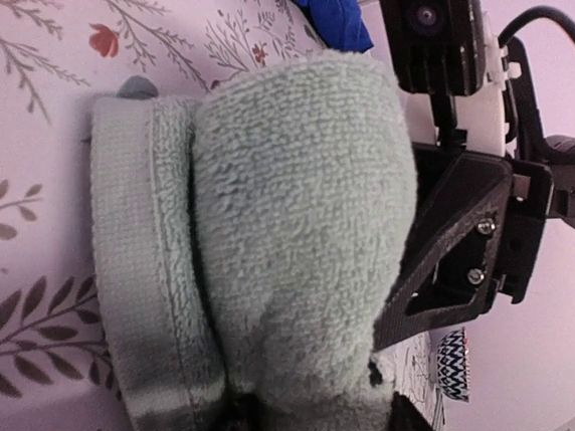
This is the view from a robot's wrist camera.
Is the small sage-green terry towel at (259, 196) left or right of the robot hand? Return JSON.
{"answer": "left"}
